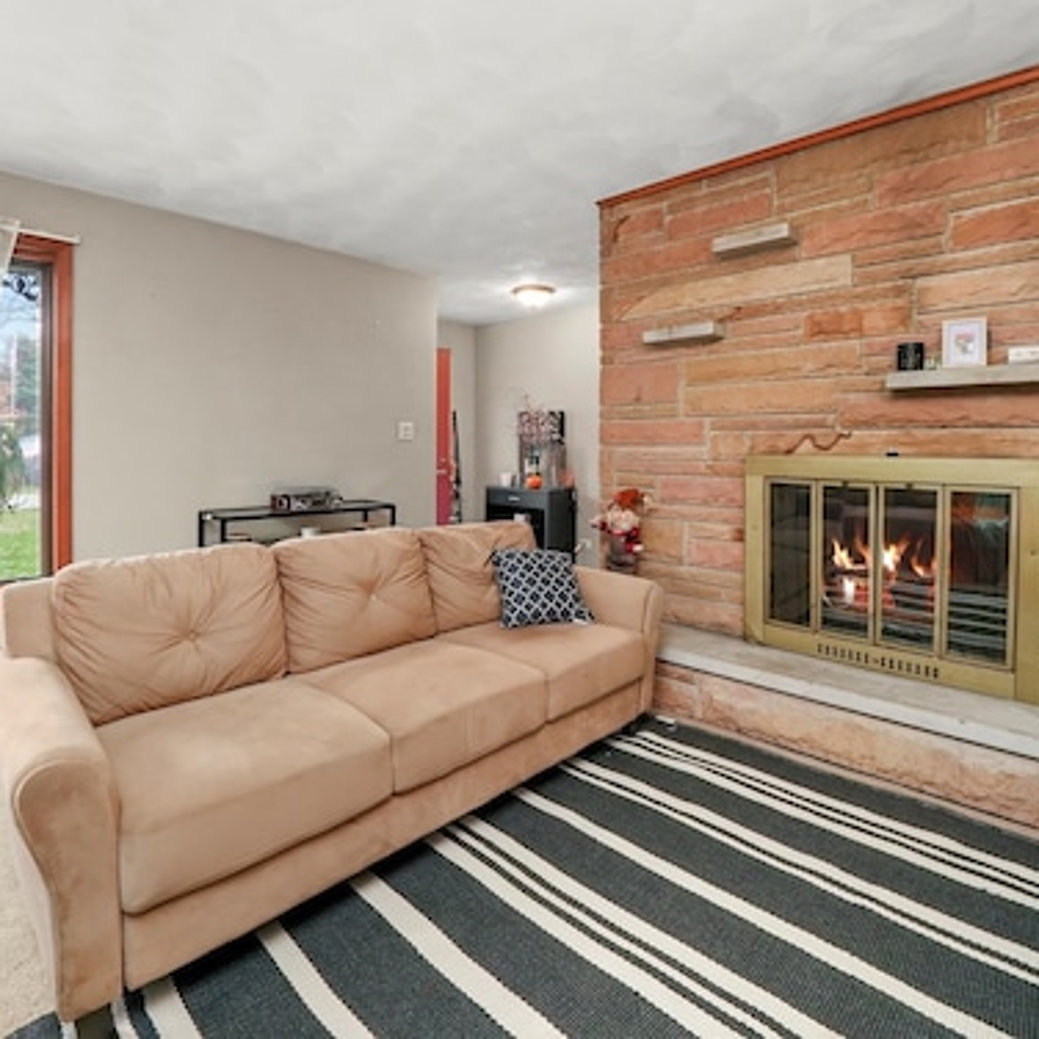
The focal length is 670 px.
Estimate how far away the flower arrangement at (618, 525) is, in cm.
349.9
